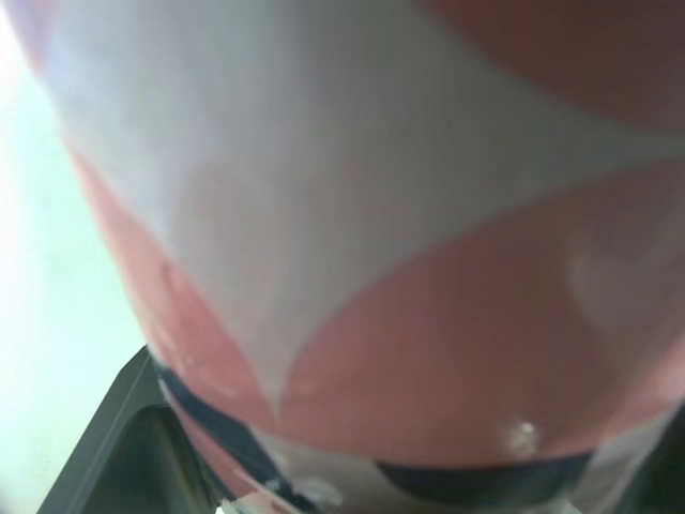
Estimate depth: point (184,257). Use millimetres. 119 mm
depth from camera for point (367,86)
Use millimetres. 104 mm
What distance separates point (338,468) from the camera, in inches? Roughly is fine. 3 in
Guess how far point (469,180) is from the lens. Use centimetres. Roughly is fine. 11 cm
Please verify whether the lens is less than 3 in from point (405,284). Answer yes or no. no
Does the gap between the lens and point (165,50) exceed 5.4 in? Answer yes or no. no
